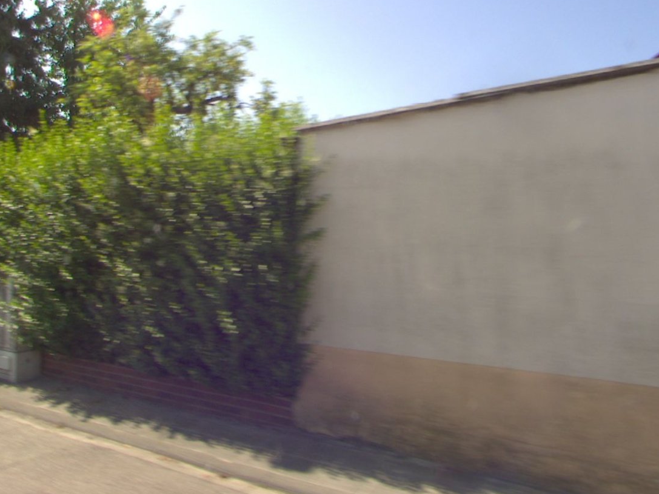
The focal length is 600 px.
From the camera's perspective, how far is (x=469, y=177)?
162 inches

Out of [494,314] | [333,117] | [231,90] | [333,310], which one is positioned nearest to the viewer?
[494,314]

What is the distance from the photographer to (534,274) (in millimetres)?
3975

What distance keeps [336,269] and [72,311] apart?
2744mm

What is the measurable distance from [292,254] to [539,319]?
1770 millimetres

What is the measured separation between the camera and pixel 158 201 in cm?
502

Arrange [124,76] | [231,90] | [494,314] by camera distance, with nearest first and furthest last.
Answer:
[494,314] → [124,76] → [231,90]

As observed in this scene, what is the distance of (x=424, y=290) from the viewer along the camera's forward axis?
4.26 meters

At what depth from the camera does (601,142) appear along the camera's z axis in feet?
12.4

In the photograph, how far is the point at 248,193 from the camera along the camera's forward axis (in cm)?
469

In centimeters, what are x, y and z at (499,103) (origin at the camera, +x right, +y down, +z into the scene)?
(110, -90, 405)

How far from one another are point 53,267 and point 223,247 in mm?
1960

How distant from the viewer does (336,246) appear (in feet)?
15.0

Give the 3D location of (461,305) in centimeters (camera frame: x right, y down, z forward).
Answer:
(86, 37, 413)

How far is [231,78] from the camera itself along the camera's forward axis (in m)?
6.10

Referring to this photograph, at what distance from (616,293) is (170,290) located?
11.0ft

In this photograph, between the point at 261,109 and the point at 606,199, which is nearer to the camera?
the point at 606,199

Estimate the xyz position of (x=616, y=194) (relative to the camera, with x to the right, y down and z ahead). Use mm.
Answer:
(1671, -302, 3759)

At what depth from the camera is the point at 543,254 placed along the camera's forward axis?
3.94 metres

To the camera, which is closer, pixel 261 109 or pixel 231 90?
pixel 261 109

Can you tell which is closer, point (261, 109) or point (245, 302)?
point (245, 302)

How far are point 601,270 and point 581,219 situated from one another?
1.01 ft

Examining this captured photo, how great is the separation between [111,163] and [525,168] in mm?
3798
